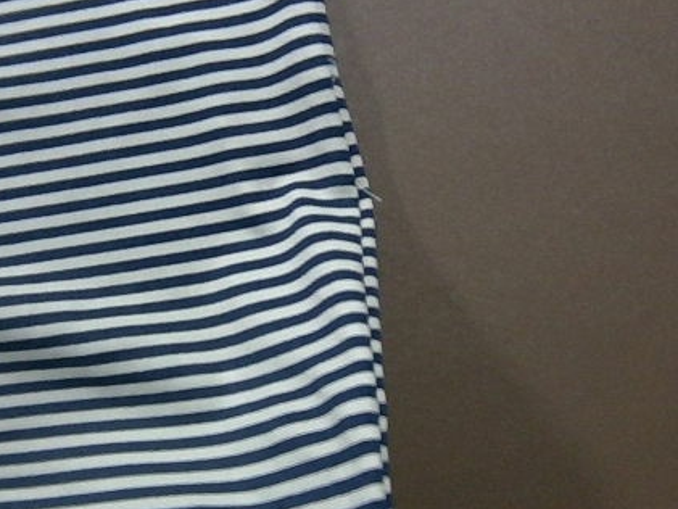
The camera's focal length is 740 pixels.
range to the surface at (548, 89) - 21cm.
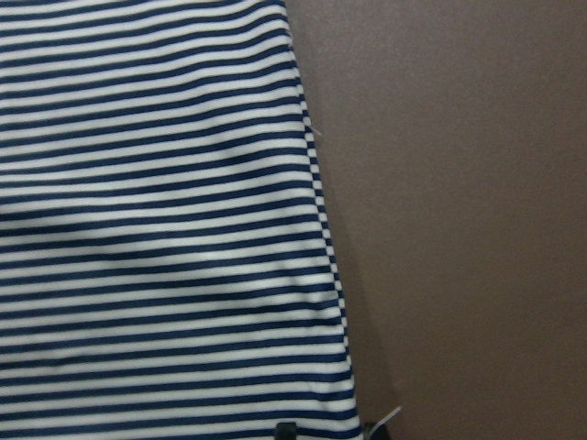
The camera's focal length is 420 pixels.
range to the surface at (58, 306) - 16cm.
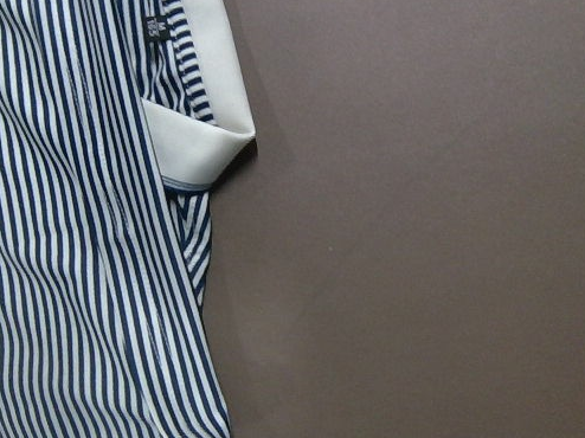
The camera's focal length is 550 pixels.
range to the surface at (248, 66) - 29cm.
